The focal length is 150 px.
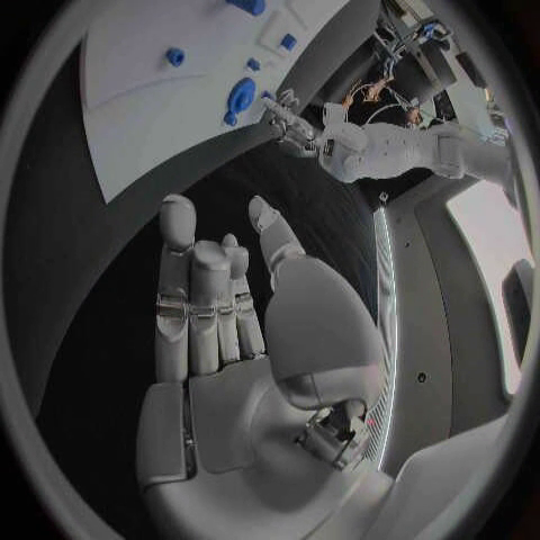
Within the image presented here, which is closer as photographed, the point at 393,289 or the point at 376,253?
the point at 393,289

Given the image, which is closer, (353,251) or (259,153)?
(259,153)

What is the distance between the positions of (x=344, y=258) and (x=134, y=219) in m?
1.353

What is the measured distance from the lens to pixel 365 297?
122.7cm

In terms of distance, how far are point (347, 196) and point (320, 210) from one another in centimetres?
83.9

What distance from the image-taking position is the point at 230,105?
192mm

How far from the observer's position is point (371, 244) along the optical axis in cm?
173.2

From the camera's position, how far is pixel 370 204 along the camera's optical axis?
2.378 m

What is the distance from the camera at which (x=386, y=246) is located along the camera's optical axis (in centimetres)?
170.0

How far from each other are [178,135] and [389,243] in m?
2.415

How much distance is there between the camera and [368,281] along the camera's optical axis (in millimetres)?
1360

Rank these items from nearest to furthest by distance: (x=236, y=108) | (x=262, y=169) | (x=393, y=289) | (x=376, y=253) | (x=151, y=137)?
(x=151, y=137) < (x=236, y=108) < (x=262, y=169) < (x=393, y=289) < (x=376, y=253)

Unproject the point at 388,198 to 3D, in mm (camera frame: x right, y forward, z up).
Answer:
(2322, 2187, 1079)

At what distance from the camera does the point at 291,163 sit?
46.31 inches

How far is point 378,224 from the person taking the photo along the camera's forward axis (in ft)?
6.813

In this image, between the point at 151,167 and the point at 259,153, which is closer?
the point at 151,167

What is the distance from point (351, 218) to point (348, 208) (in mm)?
113

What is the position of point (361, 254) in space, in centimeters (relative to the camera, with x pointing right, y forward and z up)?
(102.7, 142.9, 13.0)

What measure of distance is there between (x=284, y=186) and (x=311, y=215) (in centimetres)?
27.2

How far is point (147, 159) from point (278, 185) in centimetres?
95.5

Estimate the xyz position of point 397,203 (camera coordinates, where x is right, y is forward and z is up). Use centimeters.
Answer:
(240.6, 204.0, 97.5)

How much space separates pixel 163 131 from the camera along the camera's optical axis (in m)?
0.134

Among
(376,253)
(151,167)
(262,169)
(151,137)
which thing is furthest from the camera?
(376,253)
